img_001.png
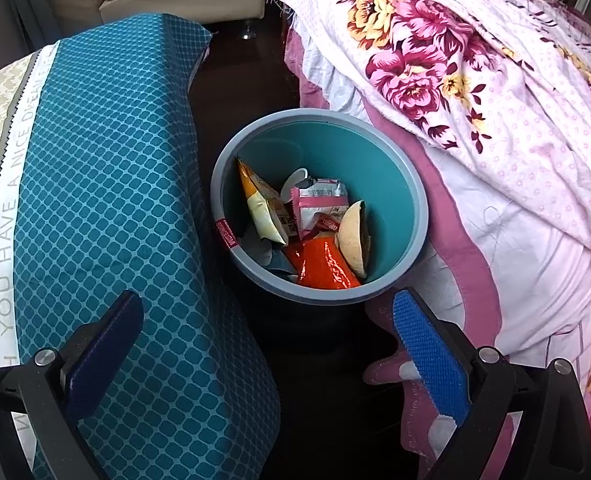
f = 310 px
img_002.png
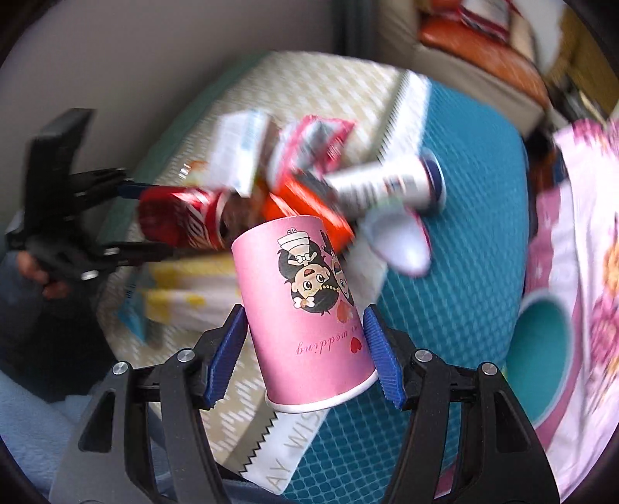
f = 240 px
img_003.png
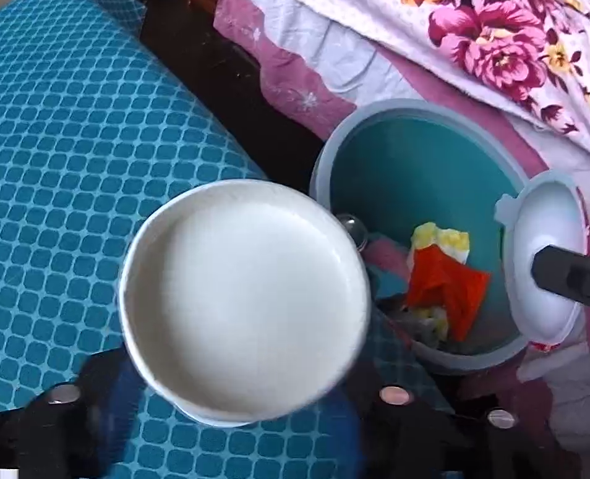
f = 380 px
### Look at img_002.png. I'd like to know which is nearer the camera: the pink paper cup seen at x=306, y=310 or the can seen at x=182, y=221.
the pink paper cup

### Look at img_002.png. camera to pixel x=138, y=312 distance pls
19.8cm

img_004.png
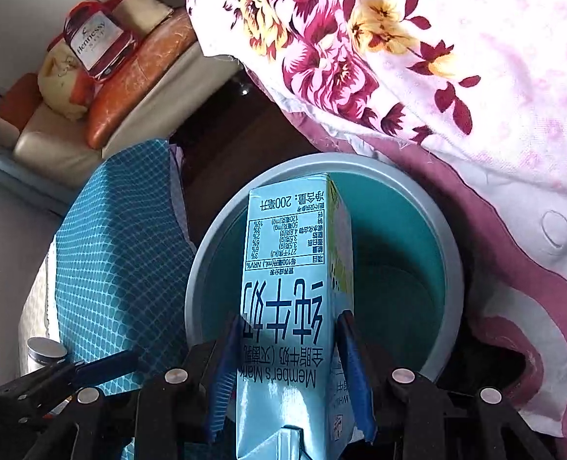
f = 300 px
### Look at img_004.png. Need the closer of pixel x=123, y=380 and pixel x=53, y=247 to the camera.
pixel x=123, y=380

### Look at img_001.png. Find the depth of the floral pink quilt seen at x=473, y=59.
25.9cm

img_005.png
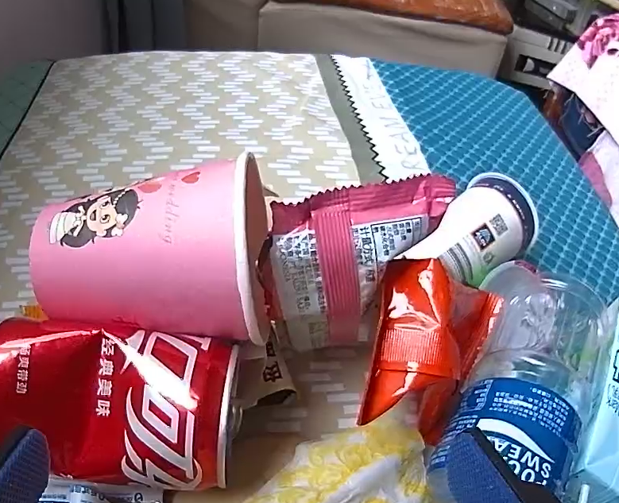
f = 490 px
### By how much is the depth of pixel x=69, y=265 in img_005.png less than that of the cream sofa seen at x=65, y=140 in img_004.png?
74.6cm

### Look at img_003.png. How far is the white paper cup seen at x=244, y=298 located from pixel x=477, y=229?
37.5cm

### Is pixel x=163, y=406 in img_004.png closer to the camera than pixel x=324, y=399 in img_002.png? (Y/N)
Y

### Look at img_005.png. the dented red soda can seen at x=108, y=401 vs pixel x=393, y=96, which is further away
pixel x=393, y=96

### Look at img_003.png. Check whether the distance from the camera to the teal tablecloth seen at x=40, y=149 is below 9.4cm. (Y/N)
N

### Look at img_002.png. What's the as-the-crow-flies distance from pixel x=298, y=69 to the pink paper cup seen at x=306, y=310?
44.4cm

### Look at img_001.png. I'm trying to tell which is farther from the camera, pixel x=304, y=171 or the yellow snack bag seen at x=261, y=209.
pixel x=304, y=171

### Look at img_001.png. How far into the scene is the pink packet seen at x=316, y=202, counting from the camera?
38.7cm

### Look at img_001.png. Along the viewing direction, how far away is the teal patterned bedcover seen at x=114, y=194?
22.9cm

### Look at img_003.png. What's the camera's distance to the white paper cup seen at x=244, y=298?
8.8cm

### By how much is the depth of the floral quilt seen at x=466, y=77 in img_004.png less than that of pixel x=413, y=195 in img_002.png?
9.7cm

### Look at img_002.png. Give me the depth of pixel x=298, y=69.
35.4cm

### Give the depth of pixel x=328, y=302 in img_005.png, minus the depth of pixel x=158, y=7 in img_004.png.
-83.4cm

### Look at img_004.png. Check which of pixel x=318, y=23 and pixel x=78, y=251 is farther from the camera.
pixel x=78, y=251

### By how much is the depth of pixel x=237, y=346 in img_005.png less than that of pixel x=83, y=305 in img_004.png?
12.6cm

